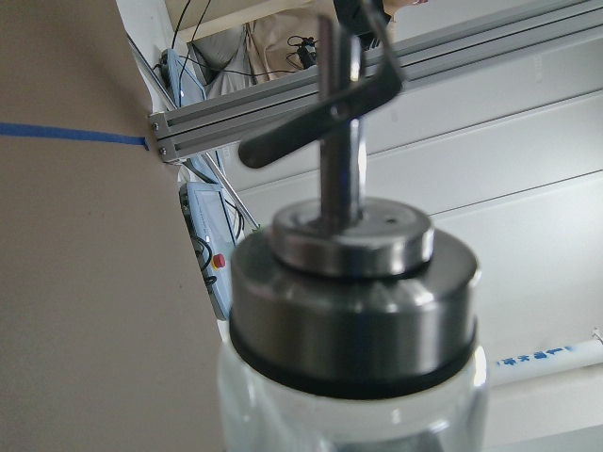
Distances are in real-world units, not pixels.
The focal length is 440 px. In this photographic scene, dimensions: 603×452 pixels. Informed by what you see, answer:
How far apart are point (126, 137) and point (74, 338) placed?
0.823 feet

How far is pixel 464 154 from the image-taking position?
2392 mm

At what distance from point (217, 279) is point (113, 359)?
0.511m

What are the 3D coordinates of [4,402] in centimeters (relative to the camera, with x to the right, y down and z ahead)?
(-17.8, 10.6, 25.8)

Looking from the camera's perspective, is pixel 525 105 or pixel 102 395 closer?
pixel 102 395

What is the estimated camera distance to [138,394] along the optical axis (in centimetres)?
39.3

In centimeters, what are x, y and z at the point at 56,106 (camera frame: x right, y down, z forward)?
(-21.8, -10.4, 38.4)

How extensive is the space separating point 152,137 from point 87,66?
120mm

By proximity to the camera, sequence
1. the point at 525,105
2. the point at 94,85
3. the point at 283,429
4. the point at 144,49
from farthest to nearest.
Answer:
the point at 525,105
the point at 144,49
the point at 94,85
the point at 283,429

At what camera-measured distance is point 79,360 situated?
33.1 cm

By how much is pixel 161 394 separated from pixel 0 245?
0.220 metres

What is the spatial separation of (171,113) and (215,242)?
0.434 m

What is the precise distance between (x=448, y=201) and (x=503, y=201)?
0.301m

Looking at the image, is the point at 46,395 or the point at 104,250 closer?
the point at 46,395

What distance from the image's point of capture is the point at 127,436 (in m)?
0.364

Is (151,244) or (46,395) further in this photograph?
(151,244)

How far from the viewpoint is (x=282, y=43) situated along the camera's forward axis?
155.2 centimetres

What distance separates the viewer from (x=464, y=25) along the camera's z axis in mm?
515

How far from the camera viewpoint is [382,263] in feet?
0.668

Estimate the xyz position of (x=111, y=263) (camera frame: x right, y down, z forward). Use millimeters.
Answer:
(-178, 36, 406)

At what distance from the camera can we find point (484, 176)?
7.888ft

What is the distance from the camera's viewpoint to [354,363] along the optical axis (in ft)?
0.642

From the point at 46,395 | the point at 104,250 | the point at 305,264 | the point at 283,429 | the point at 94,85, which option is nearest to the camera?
the point at 305,264
